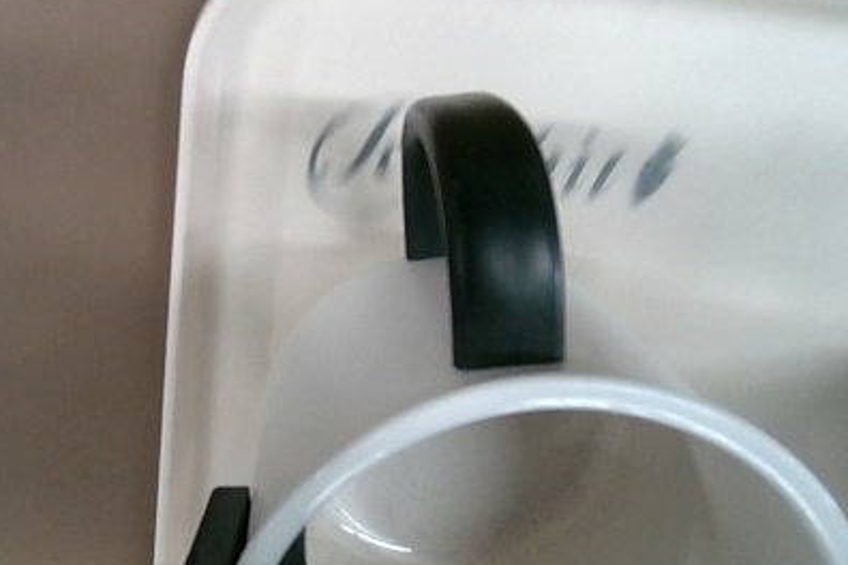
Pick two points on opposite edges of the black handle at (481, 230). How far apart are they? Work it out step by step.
Real size ≈ 4.3 cm
Edge pixels: (472, 95), (492, 368)
Apparent size = √((492 - 472)² + (368 - 95)²) = 274 px
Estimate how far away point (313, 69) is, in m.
0.186
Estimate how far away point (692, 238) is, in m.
0.198
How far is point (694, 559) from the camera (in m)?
0.161
